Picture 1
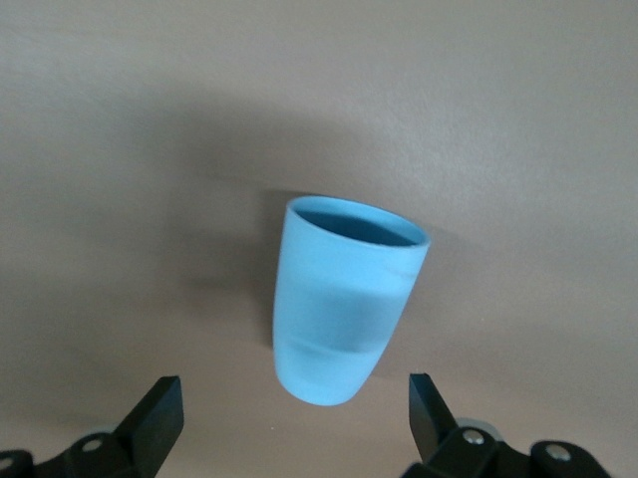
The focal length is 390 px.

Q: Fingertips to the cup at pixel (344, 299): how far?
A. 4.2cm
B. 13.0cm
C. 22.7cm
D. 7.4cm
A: A
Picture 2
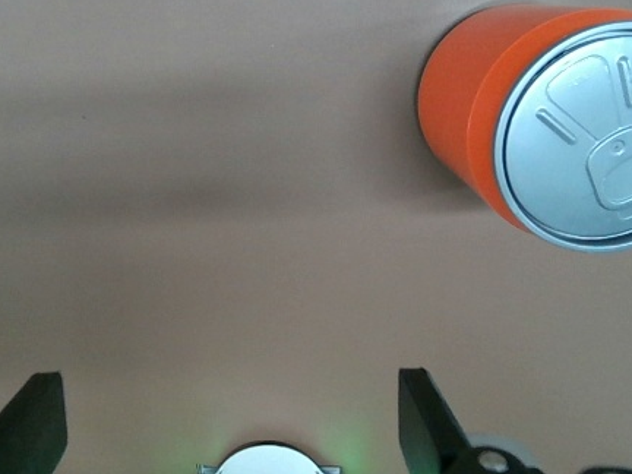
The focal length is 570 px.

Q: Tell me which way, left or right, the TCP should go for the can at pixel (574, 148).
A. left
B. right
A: B
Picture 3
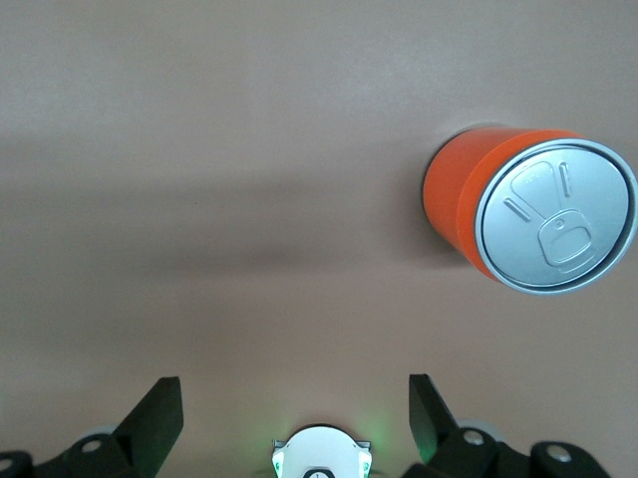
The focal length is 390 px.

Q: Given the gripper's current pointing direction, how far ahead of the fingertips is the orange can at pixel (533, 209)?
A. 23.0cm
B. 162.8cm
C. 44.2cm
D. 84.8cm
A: A
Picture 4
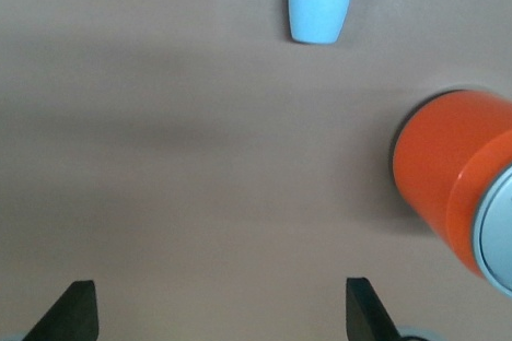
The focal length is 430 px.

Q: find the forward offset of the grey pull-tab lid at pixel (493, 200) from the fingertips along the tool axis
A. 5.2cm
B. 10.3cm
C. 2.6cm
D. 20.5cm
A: D
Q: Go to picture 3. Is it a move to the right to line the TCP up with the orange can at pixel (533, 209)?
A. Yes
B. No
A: A
